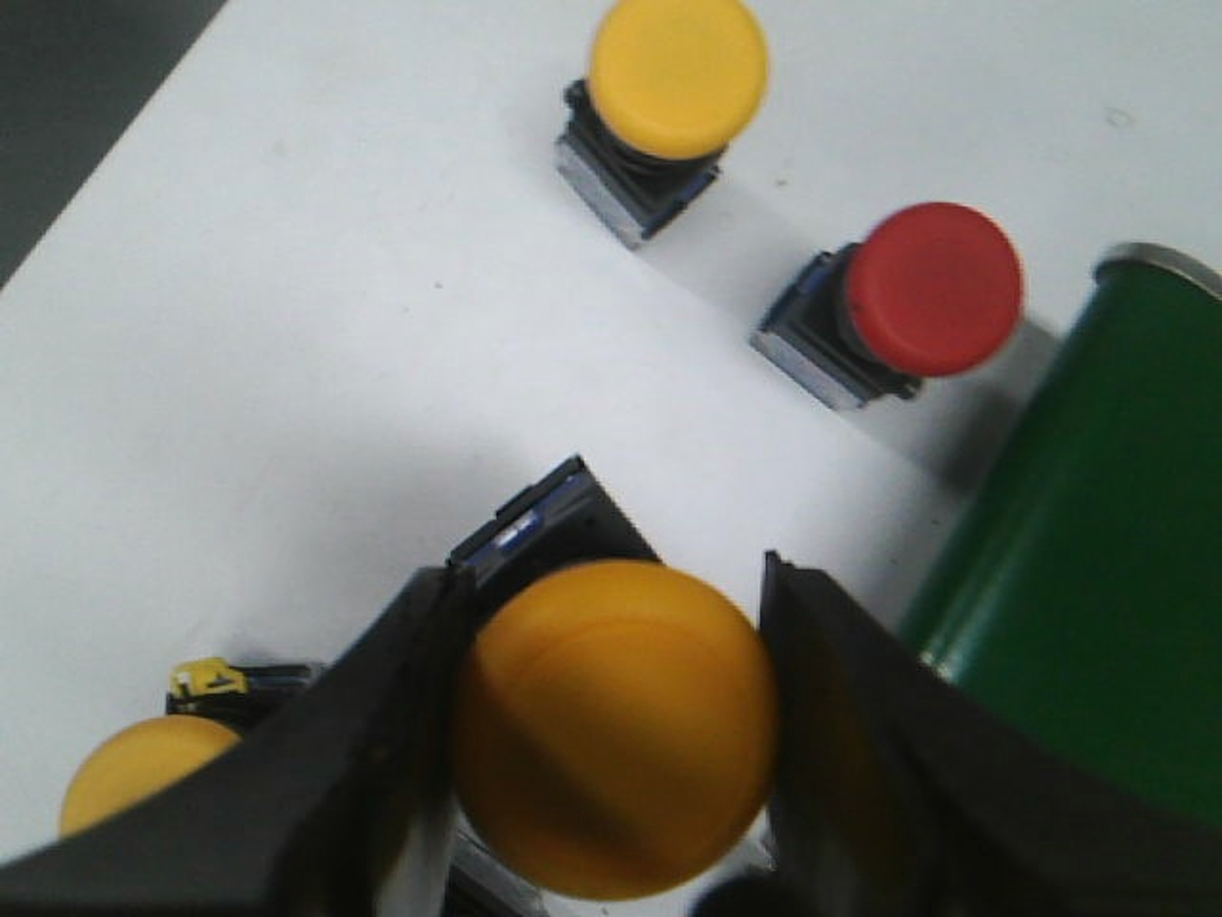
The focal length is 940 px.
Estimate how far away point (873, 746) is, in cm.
7.4
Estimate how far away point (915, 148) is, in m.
0.283
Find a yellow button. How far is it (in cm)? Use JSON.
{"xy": [676, 65], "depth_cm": 19.6}
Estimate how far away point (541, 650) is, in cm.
10.2
